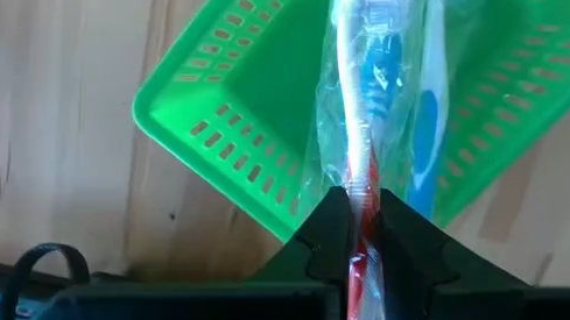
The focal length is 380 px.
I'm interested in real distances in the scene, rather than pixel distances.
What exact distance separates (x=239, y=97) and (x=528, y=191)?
16.3cm

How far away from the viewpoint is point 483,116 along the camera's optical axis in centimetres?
15.6

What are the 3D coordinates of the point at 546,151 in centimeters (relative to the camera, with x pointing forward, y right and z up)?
(18.9, 14.0, 0.4)

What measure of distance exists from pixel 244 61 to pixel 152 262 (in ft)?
0.408

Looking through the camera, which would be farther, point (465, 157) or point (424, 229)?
point (465, 157)

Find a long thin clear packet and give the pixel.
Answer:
(358,73)

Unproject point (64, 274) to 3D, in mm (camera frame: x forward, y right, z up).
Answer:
(227, -123, -64)

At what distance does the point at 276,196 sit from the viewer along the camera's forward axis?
0.160 meters

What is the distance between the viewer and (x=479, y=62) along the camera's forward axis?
0.173 meters

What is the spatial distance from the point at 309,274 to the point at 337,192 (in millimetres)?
39

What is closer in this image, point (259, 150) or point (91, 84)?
point (259, 150)

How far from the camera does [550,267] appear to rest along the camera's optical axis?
0.204 metres

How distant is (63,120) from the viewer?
0.674 feet

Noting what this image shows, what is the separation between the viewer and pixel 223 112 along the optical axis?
17.9cm

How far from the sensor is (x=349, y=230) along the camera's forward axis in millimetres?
78

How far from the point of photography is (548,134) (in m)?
0.187

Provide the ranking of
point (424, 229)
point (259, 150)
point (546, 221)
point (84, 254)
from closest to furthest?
point (424, 229) < point (259, 150) < point (546, 221) < point (84, 254)

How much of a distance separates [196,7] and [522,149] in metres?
0.161
